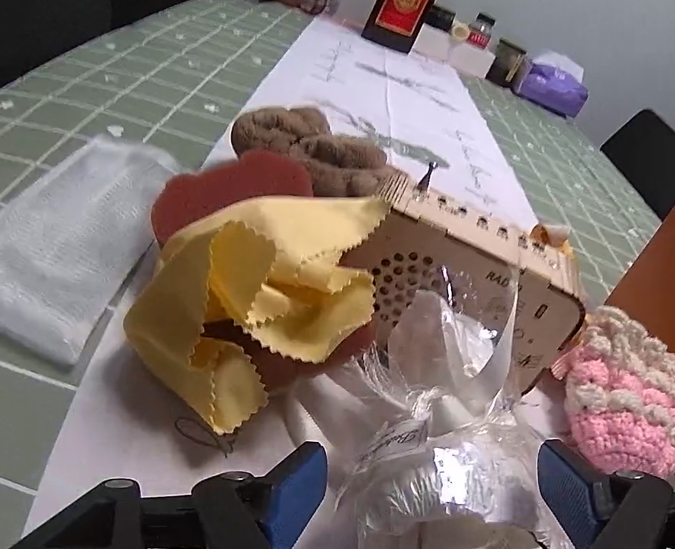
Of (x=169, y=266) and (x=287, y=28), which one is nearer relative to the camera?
(x=169, y=266)

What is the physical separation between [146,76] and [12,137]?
0.561 feet

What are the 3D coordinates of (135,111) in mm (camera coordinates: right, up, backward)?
(-156, 124, -373)

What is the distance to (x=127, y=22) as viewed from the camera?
1.874ft

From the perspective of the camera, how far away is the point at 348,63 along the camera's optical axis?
699mm

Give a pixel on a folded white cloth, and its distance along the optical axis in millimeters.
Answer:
[48, 247], 210 millimeters

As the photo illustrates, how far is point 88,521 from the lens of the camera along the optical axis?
0.258ft

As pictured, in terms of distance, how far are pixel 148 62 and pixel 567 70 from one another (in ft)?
2.923

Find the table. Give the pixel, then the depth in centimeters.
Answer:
(72,84), 38.1 centimeters

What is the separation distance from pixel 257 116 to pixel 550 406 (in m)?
0.244

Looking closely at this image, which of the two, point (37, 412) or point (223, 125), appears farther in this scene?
point (223, 125)

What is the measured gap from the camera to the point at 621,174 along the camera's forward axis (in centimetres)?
81.4

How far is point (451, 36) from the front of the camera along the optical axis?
3.147ft

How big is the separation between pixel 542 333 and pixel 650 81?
44.31 inches

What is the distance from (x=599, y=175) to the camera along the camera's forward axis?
29.08 inches

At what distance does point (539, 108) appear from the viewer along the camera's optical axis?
3.309 ft

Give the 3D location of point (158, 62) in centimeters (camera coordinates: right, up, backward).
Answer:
(-18.0, 20.6, -47.1)

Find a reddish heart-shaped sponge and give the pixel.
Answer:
[236,190]

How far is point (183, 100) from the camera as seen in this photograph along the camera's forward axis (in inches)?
16.48

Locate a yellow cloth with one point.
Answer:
[244,297]
